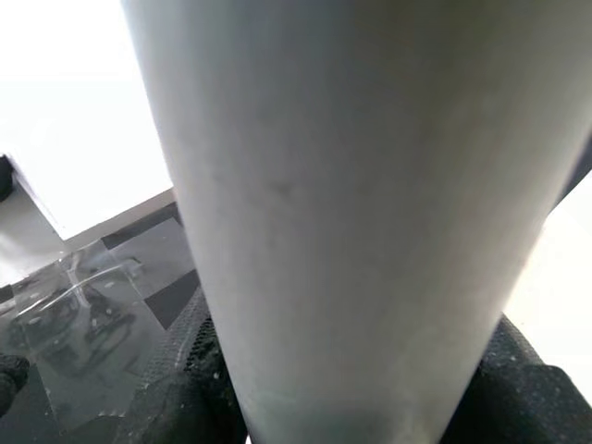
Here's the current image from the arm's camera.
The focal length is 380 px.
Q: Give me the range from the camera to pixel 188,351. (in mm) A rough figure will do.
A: 62 mm
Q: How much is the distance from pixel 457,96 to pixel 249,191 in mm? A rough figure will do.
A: 24 mm
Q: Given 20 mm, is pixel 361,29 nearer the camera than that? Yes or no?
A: no
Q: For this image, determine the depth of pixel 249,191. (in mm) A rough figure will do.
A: 43 mm
